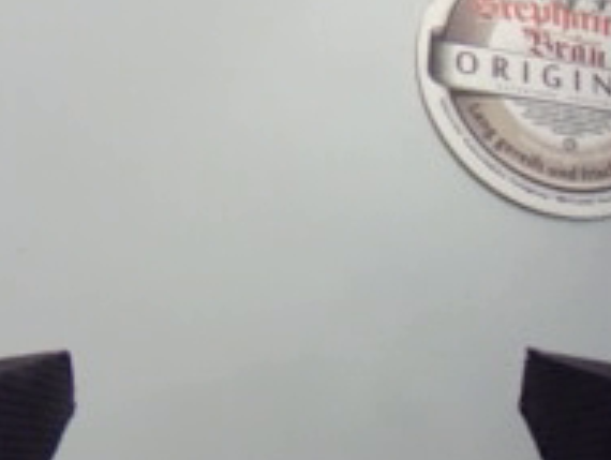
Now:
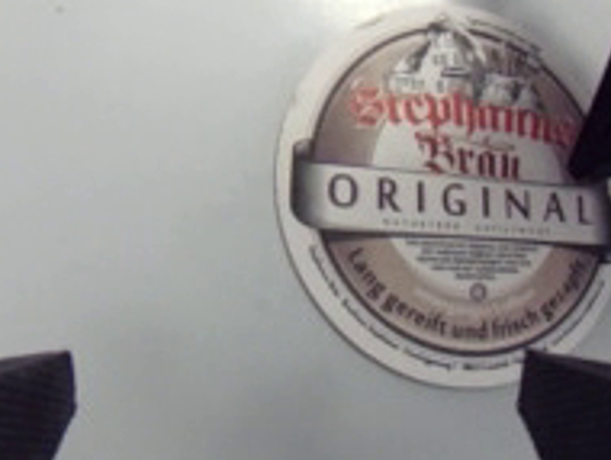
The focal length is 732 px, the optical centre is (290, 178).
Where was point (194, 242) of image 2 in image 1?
[355, 90]
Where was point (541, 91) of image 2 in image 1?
out of view
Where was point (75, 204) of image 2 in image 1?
[270, 59]
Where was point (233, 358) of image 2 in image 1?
[379, 173]
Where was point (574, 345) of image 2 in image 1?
out of view
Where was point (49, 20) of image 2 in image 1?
out of view
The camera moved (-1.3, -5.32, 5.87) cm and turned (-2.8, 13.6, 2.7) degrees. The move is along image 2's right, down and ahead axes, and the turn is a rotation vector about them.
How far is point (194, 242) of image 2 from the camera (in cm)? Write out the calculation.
In image 1: (355, 90)
Lens distortion: small
Without the rotation = (355, 90) rotated by (2.8, -13.6, -2.7) degrees = (175, 54)
Shift in y = 54 - 242 = -188 px
Pixels from centre = 54 - 178 = -124 px
Depth = (focal length * move down - pixels from centre * move ahead) / shift = (732 * (-5.32) - (-124) * 5.87) / (-188) = (-3894.24 - (-727.88)) / (-188) = -3166.36 / (-188) = 16.8 cm
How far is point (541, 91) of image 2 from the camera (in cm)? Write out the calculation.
In image 1: out of view, so can't triangulate
Depth by eye ≈ 19.6 cm
